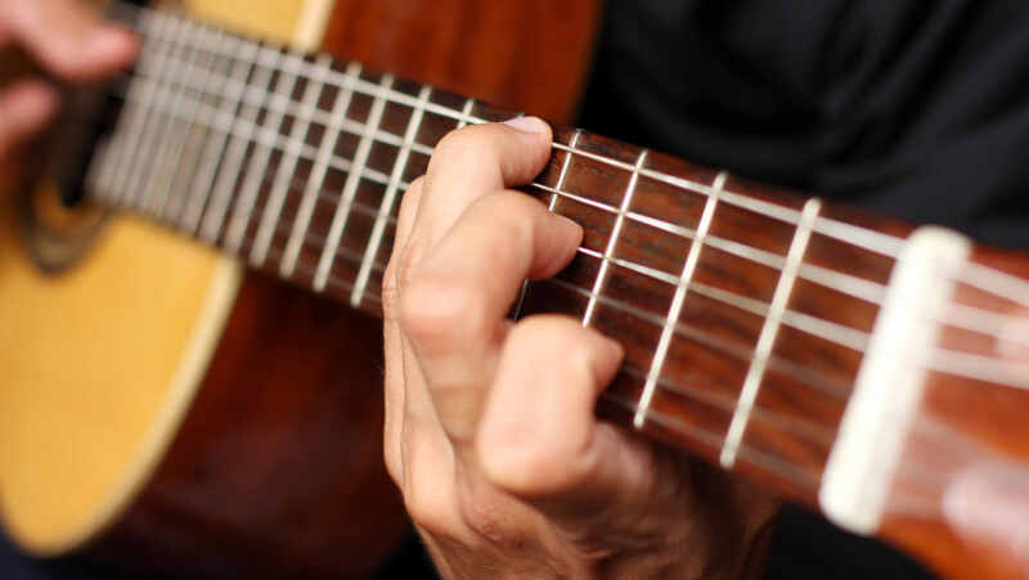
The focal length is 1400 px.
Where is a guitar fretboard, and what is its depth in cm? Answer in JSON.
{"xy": [641, 268], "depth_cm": 46.9}
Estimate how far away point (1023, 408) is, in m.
0.396
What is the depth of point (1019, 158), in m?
0.638
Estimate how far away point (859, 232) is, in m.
0.424
